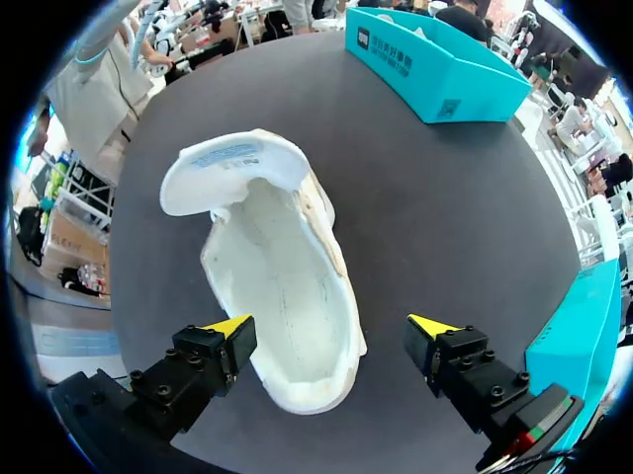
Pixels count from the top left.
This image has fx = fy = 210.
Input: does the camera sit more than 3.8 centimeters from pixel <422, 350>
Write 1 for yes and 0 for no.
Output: 1
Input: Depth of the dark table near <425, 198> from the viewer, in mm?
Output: 247 millimeters
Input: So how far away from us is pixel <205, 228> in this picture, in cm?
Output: 23.9 centimeters
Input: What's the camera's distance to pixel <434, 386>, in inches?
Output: 2.6 inches
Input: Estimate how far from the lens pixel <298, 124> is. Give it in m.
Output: 0.284 meters
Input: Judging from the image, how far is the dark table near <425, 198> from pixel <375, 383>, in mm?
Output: 233 millimeters
